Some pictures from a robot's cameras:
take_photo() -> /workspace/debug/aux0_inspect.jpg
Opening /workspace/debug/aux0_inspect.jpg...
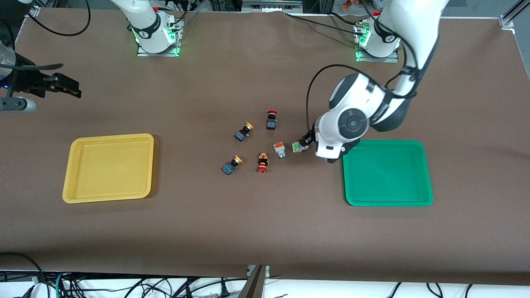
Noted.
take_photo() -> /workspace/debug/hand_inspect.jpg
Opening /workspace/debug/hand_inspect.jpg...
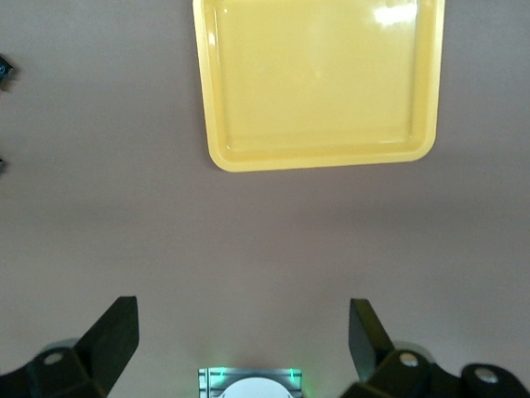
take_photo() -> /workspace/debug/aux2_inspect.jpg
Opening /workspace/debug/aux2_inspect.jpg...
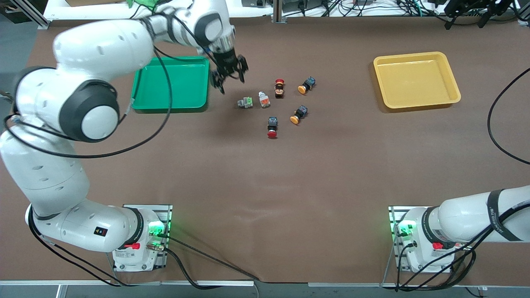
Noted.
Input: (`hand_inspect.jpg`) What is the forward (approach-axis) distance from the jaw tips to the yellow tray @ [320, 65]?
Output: 377 mm.
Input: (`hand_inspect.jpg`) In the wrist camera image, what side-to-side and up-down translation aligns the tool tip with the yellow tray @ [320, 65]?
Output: Right by 85 mm, up by 177 mm.
